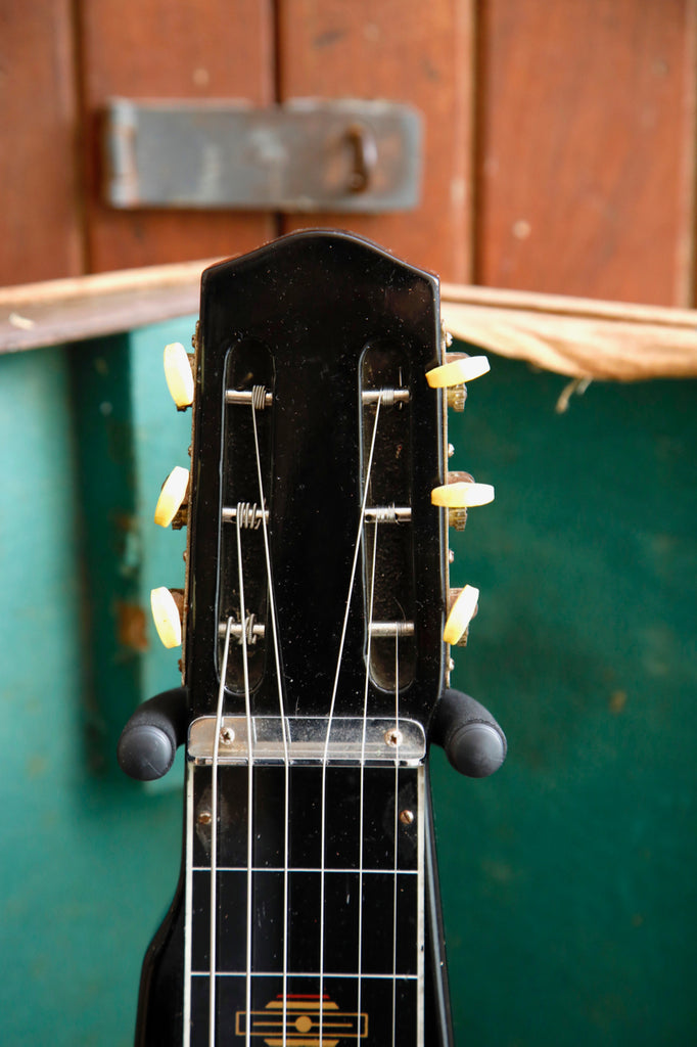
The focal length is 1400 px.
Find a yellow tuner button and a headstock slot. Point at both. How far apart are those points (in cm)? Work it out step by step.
Yellow tuner button: at (179, 375), depth ≈ 38.8 cm
Headstock slot: at (388, 513), depth ≈ 40.0 cm
Gap in the image plane ≈ 7.0 cm
Depth gap = 40.0 - 38.8 = 1.2 cm
Straight-line distance = √(gap in the image plane² + depth gap²) = √(7.0² + 1.2²) = 7.1 cm
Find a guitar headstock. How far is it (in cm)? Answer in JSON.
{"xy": [317, 486], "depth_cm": 40.2}
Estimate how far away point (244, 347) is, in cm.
39.8
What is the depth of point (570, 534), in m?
0.528
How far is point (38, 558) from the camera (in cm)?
53.1
